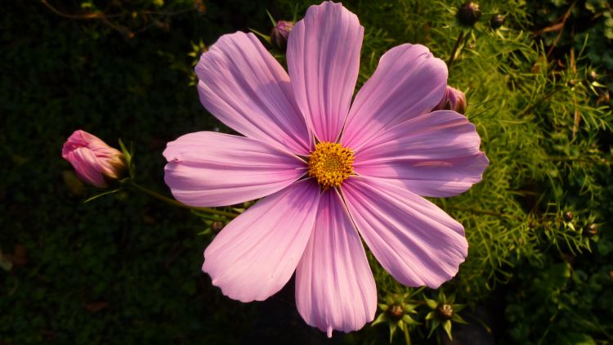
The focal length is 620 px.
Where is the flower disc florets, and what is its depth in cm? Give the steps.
Position in the image: (330, 164)
Edges: (321, 185), (339, 144)
Span in the image = sqrt((339 - 321)^2 + (185 - 144)^2) = 45 px
Real span ≈ 1.2 cm
Distance from the camera = focal length * real span / span in the image = 620 * 1.2 / 45 = 16.5 cm
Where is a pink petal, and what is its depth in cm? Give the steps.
Position in the image: (335, 273)
Edges: (330, 190), (338, 329)
Span in the image = sqrt((338 - 330)^2 + (329 - 190)^2) = 139 px
Real span ≈ 3.4 cm
Distance from the camera = focal length * real span / span in the image = 620 * 3.4 / 139 = 15.2 cm
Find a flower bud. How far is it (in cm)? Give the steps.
Position in the image: (93, 159)
Edges: (66, 141), (119, 176)
Span in the image = sqrt((119 - 66)^2 + (176 - 141)^2) = 64 px
Real span ≈ 1.7 cm
Distance from the camera = focal length * real span / span in the image = 620 * 1.7 / 64 = 16.5 cm
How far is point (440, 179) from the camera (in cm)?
15.4
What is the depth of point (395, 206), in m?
0.157
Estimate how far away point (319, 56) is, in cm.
15.5
